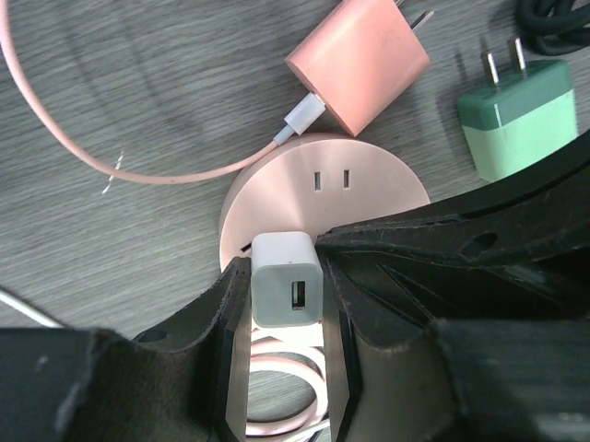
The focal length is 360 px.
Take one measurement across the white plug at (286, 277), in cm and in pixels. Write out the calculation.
Actual span ≈ 3.7 cm
Edge pixels: (285, 232), (288, 326)
Span in the image = √((288 − 285)² + (326 − 232)²) = 94 px
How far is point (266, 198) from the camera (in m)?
0.149
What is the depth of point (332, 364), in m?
0.090
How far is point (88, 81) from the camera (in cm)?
15.5
